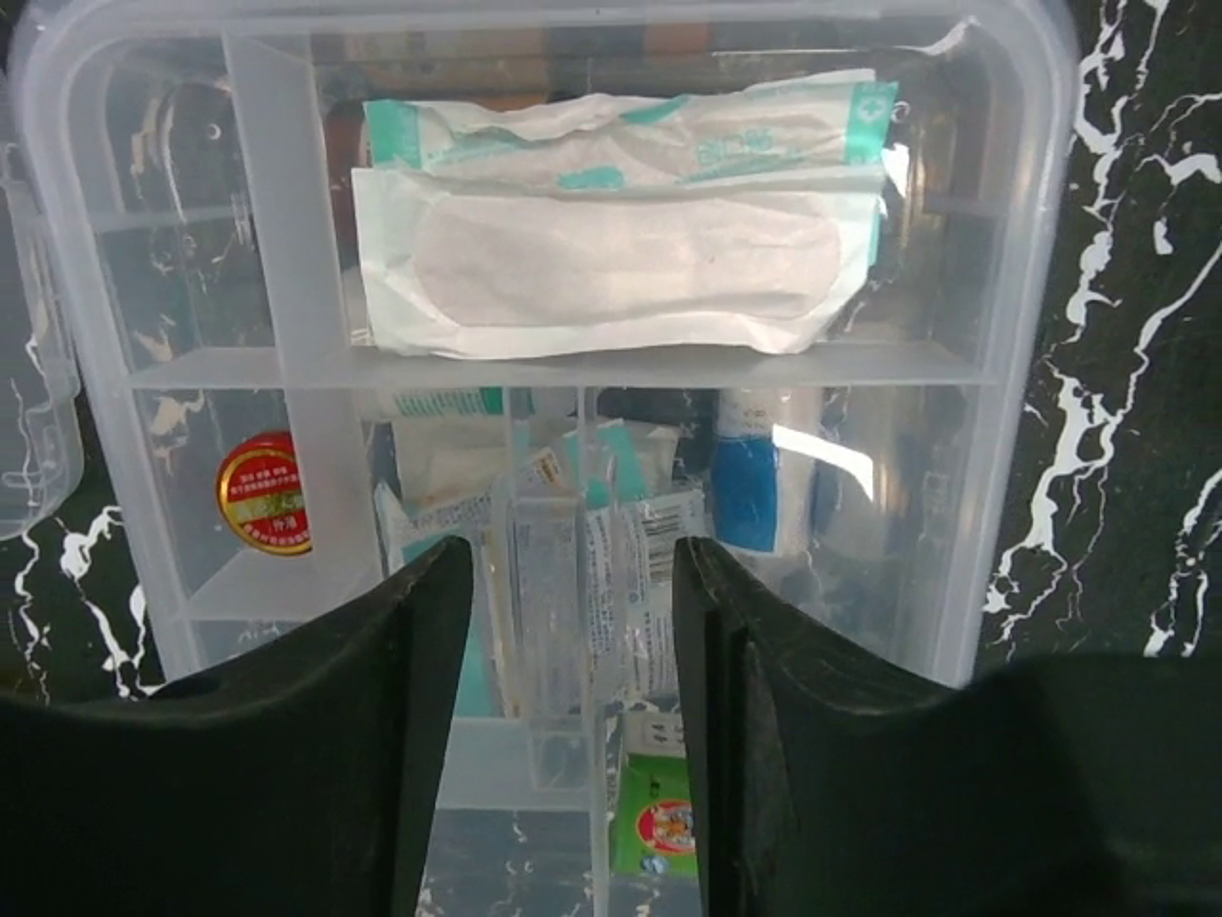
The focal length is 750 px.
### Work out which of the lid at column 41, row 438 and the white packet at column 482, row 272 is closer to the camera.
The white packet.

